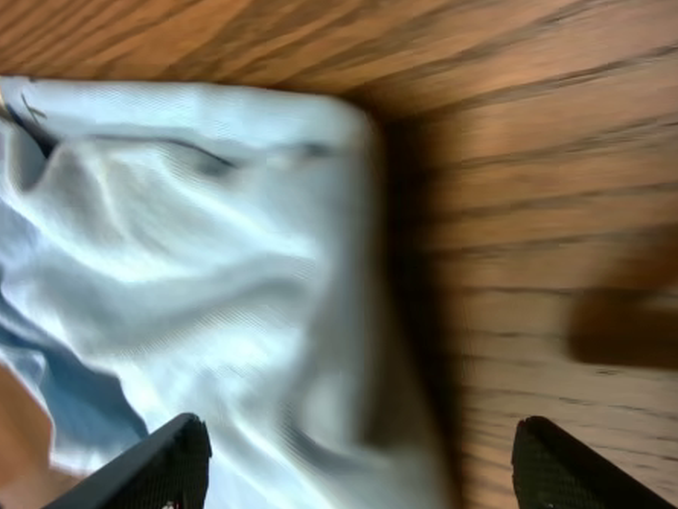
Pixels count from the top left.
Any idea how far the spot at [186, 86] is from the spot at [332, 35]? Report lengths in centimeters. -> 4.9 cm
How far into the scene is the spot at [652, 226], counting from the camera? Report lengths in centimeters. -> 8.3 cm
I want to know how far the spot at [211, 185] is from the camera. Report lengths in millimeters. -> 136 mm
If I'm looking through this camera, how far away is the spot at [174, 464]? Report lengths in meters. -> 0.079 m
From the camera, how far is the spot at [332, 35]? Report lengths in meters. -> 0.106 m
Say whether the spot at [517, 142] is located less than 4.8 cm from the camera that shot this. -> no
